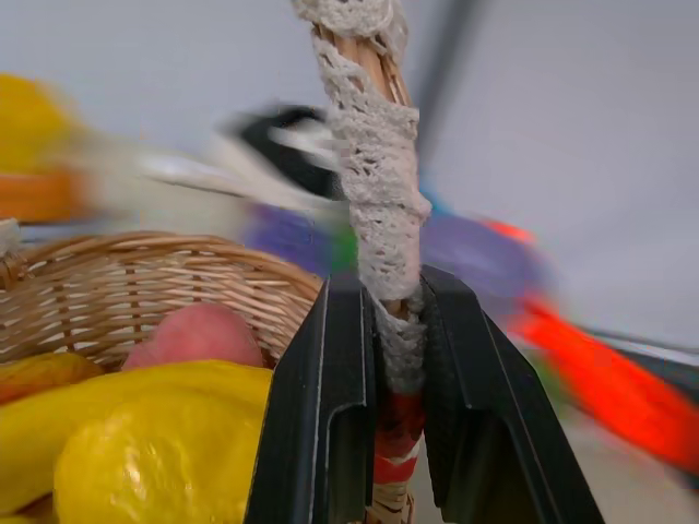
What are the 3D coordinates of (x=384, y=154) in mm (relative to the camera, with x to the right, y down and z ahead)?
(7, -17, 70)

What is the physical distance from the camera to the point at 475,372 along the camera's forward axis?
0.061 metres

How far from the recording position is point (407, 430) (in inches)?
2.98

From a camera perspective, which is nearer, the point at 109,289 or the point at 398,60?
the point at 398,60

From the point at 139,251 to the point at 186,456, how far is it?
0.504ft

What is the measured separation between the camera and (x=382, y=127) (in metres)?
0.070

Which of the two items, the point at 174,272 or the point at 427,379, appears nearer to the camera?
the point at 427,379

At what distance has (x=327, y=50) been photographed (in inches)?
2.78

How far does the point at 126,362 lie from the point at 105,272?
6.0 cm

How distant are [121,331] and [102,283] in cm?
2.9

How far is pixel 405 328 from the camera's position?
71 mm

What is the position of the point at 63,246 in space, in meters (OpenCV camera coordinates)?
(-0.150, -0.008, 0.229)

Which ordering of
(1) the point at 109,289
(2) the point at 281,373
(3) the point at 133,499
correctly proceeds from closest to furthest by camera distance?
(2) the point at 281,373
(3) the point at 133,499
(1) the point at 109,289

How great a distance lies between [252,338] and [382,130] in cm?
17.3

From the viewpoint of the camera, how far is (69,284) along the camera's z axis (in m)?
0.228

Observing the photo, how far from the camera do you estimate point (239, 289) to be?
0.251m

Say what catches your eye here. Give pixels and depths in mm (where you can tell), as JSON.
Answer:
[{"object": "bumpy lemon", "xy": [152, 468], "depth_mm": 114}, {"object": "pink peach", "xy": [197, 334]}, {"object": "yellow banana", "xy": [131, 394]}]

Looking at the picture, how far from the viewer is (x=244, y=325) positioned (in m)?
0.222
